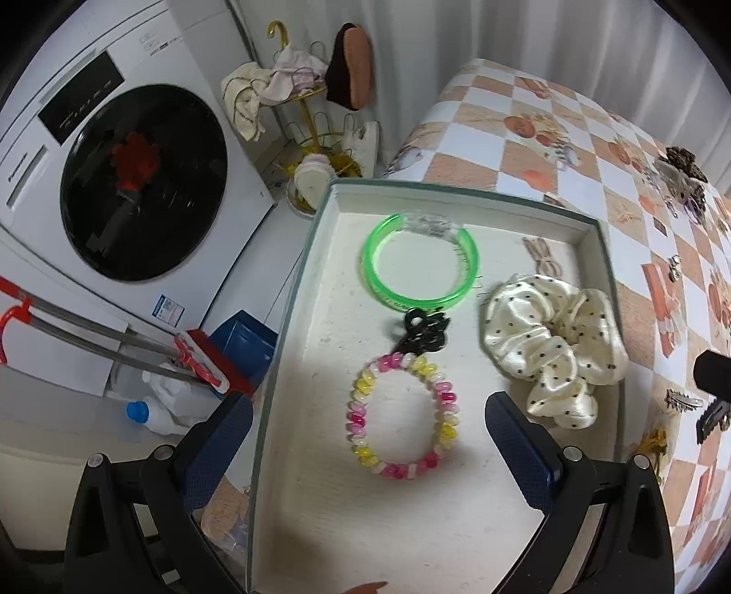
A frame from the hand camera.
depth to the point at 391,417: 158 mm
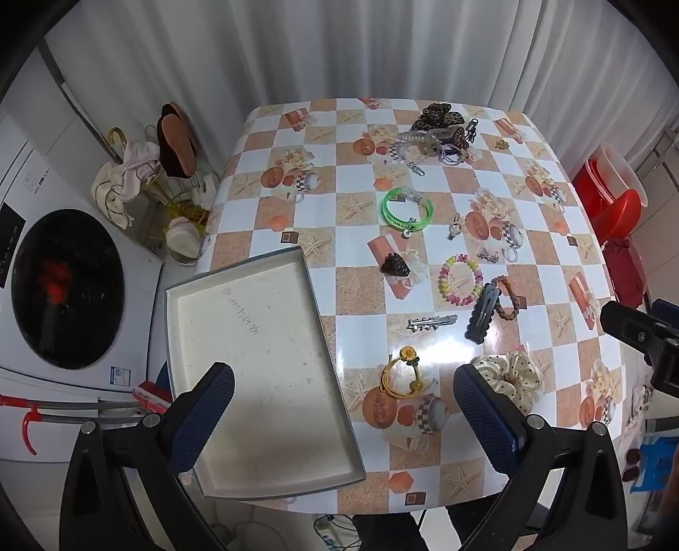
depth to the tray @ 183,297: 342 mm
